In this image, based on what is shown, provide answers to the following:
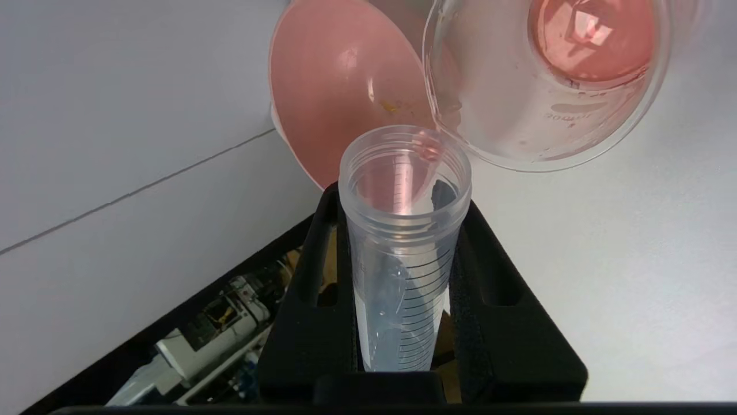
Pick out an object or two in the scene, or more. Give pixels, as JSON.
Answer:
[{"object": "beaker", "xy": [547, 86]}]

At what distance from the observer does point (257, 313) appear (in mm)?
2727

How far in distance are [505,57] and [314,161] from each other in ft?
0.52

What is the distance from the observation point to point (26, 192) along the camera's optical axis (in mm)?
276

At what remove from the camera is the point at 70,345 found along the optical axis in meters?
0.46

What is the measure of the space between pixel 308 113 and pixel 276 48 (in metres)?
0.06

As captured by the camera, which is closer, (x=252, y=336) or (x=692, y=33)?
(x=692, y=33)

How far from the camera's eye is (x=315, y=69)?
0.939ft

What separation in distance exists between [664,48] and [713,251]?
11.9 centimetres

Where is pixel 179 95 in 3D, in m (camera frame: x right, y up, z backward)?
(-0.157, 0.093, -0.313)

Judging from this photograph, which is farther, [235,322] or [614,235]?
[235,322]

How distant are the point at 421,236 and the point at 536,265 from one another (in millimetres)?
238

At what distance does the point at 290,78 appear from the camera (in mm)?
283

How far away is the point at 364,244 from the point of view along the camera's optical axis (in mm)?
102

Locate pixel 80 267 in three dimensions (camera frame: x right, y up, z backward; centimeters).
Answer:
(-29.1, -6.4, -37.6)

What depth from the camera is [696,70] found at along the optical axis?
17.8 centimetres

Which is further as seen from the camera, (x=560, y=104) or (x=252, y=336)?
(x=252, y=336)

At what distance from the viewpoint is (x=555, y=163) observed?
0.14m
